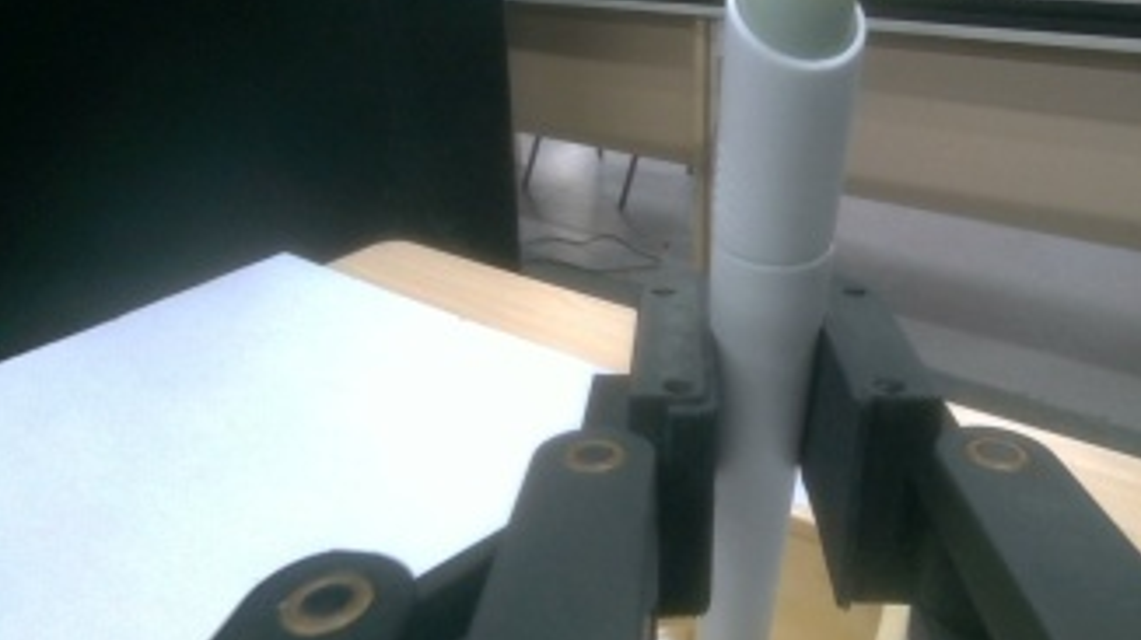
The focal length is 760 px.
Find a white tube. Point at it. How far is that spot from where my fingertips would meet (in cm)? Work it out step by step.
Where the fingertips would meet: at (741, 327), depth ≈ 11.2 cm
White tube: at (778, 267), depth ≈ 7.9 cm
Forward = object depth - fingertip depth = 7.9 - 11.2 = -3.3 cm
Right of the fingertips ≈ 0.1 cm
Down from the fingertips ≈ -0.8 cm
Straight-line distance = √(forward² + right² + down²) = √((-3.3)² + 0.1² + (-0.8)²) = 3.4 cm
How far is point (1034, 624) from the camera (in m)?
0.050
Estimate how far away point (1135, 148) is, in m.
1.394
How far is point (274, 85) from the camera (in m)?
1.091
